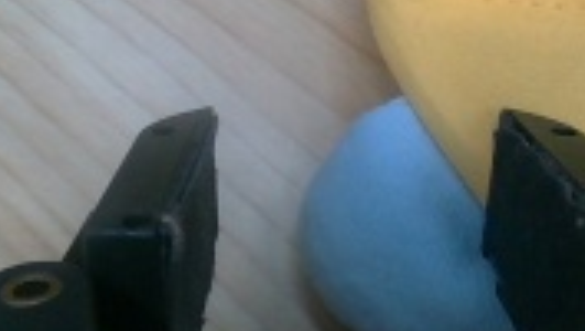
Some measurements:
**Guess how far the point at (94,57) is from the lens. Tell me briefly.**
141 millimeters.

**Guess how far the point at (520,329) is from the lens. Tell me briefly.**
90 millimeters.

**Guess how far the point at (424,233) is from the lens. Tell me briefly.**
104 millimeters.

